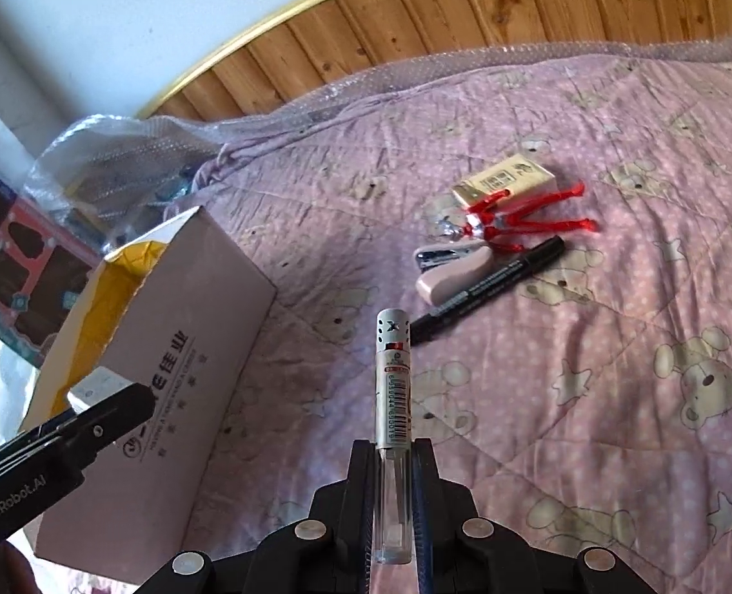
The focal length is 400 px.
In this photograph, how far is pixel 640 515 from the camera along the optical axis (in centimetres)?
13.6

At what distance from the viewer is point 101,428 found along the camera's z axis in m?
0.14

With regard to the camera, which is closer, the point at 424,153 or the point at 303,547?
the point at 303,547

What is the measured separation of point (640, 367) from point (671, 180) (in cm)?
19.0

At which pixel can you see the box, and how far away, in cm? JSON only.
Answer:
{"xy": [179, 386], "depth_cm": 28.4}

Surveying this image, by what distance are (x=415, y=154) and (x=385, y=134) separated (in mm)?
101

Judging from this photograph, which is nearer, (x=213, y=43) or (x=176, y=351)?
(x=176, y=351)

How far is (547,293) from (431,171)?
8.35 inches

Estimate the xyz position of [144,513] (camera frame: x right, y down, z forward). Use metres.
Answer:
(-0.171, 0.155, 0.232)

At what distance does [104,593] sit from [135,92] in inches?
35.09

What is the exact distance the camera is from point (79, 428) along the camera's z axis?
125mm

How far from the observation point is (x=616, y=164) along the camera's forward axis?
29.5cm

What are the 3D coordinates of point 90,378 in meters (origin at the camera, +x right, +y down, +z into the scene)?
(-0.155, 0.040, 0.181)

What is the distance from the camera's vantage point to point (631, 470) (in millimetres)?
153

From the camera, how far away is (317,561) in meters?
0.06

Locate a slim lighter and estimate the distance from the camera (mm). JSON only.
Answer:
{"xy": [393, 386], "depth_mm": 131}

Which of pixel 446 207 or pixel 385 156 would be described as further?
pixel 385 156

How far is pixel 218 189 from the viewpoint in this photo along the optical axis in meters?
0.71

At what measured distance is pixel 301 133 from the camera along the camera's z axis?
2.214ft
